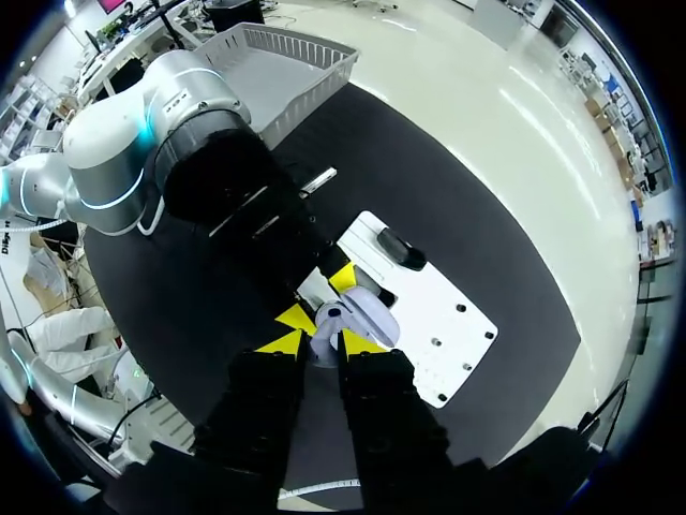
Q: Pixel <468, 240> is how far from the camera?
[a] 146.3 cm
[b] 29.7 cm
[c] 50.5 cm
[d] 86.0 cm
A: [b] 29.7 cm
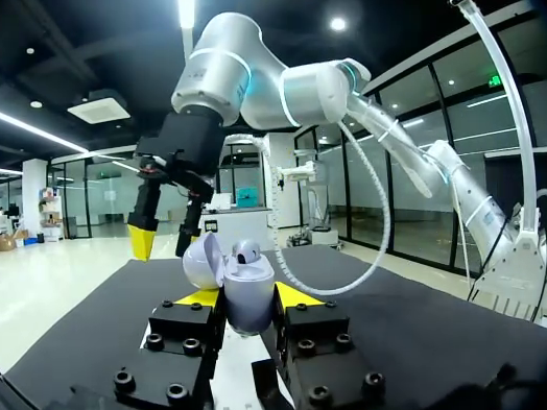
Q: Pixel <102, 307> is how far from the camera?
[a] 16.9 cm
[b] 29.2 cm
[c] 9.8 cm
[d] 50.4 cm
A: [b] 29.2 cm
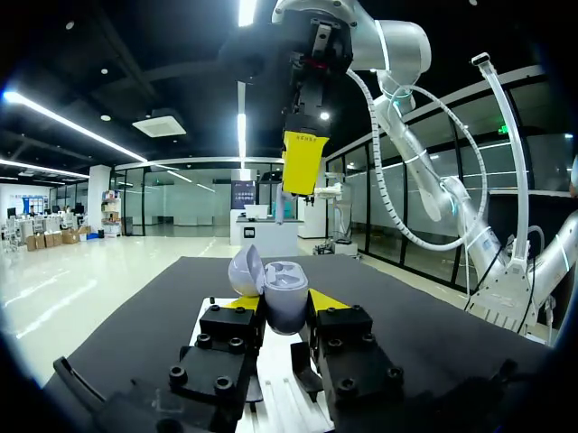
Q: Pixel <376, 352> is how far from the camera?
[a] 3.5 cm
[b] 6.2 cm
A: [b] 6.2 cm
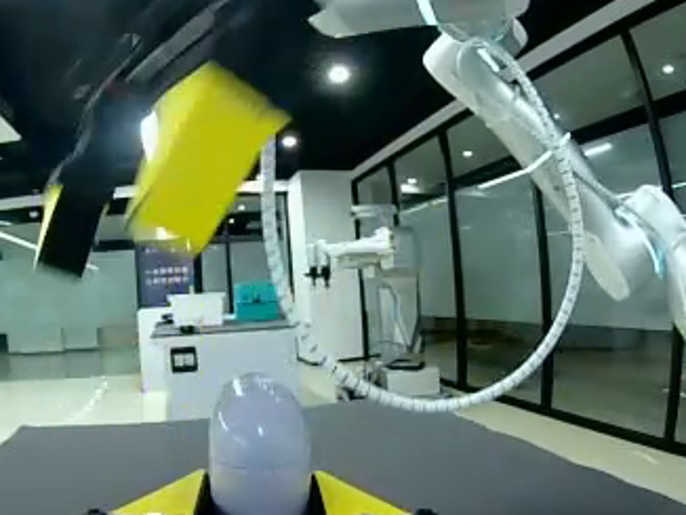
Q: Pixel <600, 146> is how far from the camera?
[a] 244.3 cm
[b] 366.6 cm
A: [a] 244.3 cm
